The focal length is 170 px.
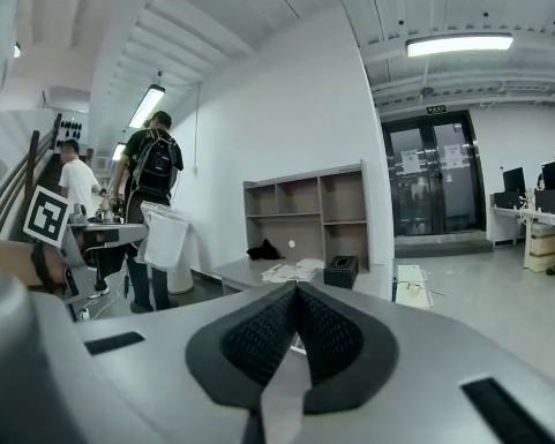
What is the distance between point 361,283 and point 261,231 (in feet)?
2.947

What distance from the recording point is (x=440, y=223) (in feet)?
8.585

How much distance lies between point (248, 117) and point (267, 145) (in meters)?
0.395

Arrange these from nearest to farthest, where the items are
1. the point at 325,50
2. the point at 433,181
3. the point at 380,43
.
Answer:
the point at 325,50, the point at 380,43, the point at 433,181

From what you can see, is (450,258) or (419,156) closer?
(450,258)

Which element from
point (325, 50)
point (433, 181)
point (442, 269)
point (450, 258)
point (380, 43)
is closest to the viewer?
point (325, 50)

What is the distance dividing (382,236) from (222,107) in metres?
1.966

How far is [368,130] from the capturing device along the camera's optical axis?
87.4cm

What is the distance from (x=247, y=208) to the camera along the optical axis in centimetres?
136.6

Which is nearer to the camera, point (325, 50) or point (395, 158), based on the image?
point (325, 50)

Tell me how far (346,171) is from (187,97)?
2.688 meters

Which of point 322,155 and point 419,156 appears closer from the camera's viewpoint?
point 322,155

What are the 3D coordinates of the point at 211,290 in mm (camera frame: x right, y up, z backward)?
(-740, -769, -1898)

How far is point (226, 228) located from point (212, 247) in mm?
352

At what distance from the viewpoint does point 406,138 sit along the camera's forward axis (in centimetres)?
274.4

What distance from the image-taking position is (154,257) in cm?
29.6

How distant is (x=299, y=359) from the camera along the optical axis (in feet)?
2.270

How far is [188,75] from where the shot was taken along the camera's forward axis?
70.63 inches

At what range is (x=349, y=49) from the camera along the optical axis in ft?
2.689

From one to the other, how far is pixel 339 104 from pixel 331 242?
92.7 cm

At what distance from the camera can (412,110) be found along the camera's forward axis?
2235mm

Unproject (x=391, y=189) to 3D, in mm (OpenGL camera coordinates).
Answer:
(2371, 626, -3115)

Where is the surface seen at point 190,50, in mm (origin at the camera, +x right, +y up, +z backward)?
(-1106, 1956, -1379)
